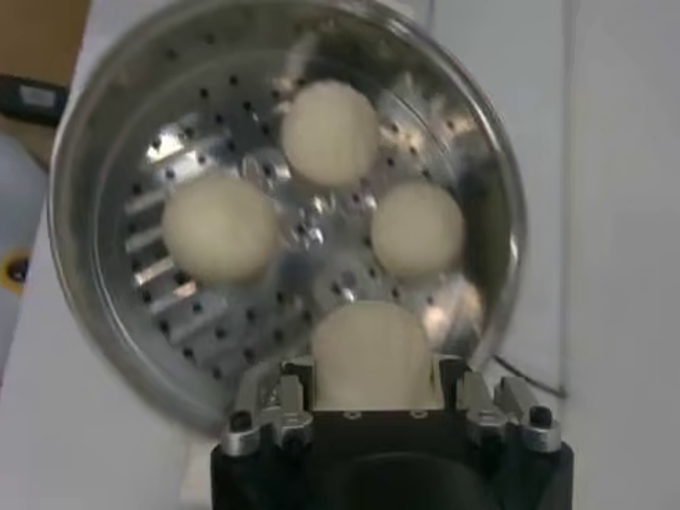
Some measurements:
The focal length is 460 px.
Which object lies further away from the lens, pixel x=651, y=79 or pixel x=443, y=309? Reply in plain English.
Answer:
Probably pixel x=651, y=79.
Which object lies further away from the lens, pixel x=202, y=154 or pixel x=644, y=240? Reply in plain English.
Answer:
Probably pixel x=644, y=240.
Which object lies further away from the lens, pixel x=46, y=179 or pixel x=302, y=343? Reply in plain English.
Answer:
Probably pixel x=46, y=179.
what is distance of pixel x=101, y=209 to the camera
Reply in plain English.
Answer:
0.314 meters, roughly.
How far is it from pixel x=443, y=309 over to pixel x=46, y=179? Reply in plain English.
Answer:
Straight line: 0.916 meters.
